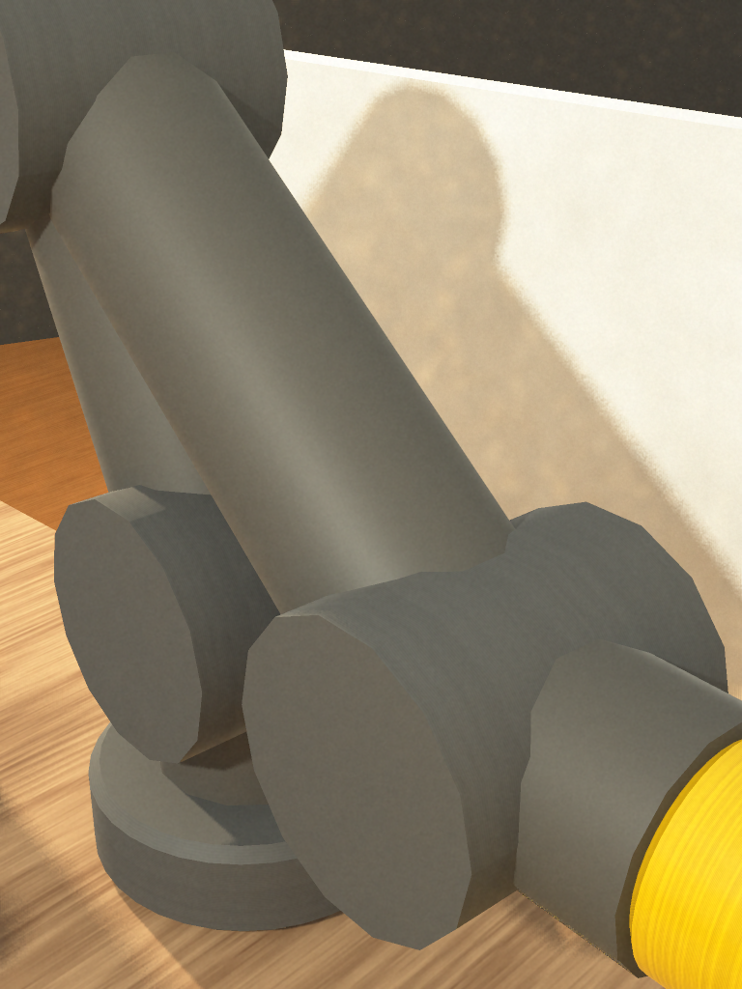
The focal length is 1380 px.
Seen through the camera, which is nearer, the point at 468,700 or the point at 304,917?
the point at 468,700

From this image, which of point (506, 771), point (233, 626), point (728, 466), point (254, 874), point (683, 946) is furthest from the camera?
point (728, 466)

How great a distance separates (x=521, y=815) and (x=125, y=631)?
15.8 centimetres

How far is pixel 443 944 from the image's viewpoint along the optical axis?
1.438 ft

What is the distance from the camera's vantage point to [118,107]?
389 millimetres

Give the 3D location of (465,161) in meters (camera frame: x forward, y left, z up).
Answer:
(0.599, -0.041, 0.145)

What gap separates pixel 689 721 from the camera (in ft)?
0.979

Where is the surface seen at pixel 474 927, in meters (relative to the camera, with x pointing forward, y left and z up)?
(0.445, -0.034, -0.140)

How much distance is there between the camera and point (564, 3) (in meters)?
3.857

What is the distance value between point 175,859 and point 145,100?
0.752ft

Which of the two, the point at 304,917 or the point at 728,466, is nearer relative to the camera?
the point at 304,917

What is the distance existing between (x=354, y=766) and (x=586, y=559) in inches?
3.06

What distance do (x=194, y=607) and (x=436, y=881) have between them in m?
0.115

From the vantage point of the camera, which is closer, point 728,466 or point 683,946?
point 683,946

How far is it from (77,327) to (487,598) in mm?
166

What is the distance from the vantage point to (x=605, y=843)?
0.953 ft

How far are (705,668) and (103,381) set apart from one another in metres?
0.195

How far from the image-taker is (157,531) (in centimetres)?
39.6

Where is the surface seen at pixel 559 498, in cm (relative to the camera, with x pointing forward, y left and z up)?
(62.3, -8.6, -0.2)

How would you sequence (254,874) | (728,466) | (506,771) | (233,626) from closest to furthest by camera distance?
(506,771) < (233,626) < (254,874) < (728,466)

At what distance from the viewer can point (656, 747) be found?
0.295 meters

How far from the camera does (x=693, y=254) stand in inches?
21.09

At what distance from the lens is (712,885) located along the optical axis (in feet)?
0.904
